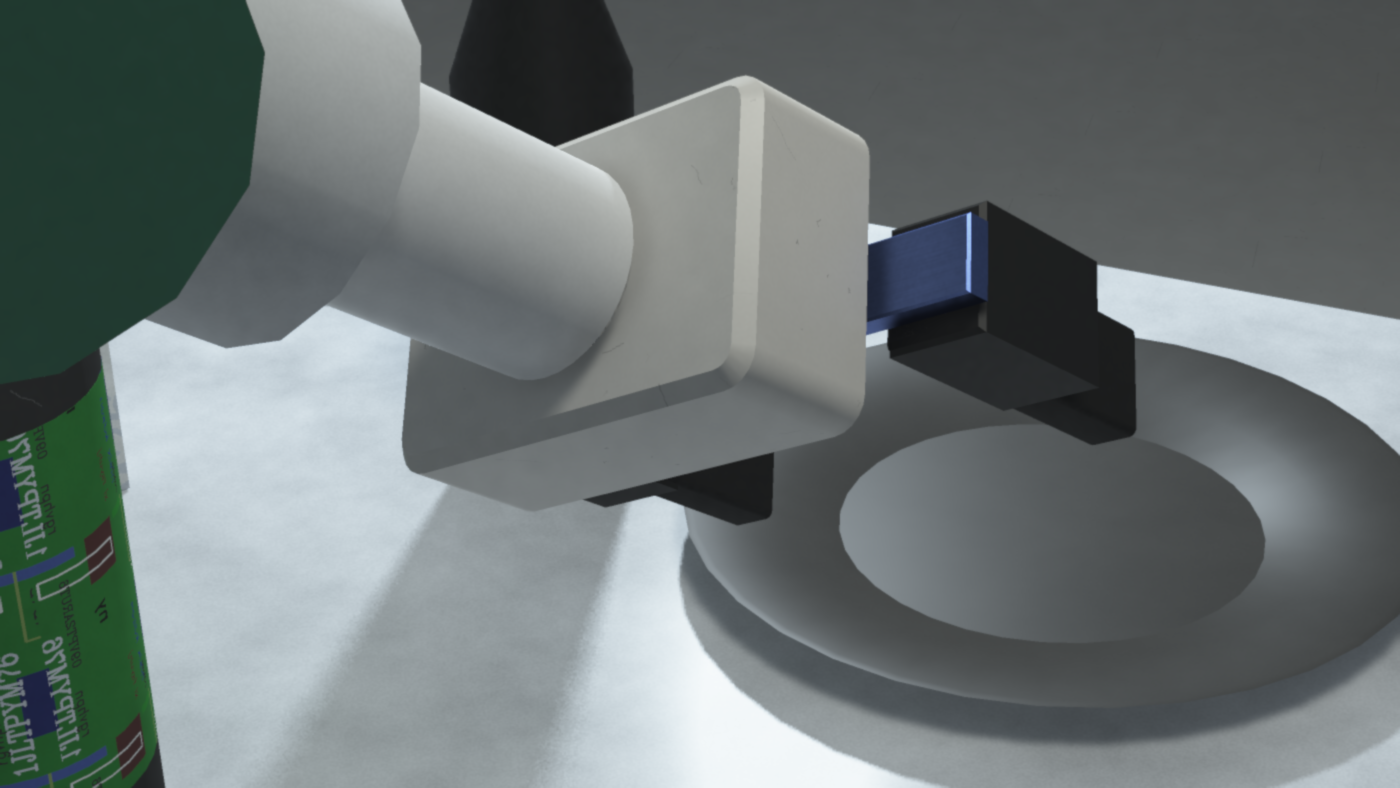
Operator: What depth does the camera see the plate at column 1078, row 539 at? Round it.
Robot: Roughly 31 inches.
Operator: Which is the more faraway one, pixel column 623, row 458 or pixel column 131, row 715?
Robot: Farther: pixel column 131, row 715
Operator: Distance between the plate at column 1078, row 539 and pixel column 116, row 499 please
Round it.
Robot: Somewhere around 13 inches.
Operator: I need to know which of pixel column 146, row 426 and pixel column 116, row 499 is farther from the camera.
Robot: That's pixel column 146, row 426.
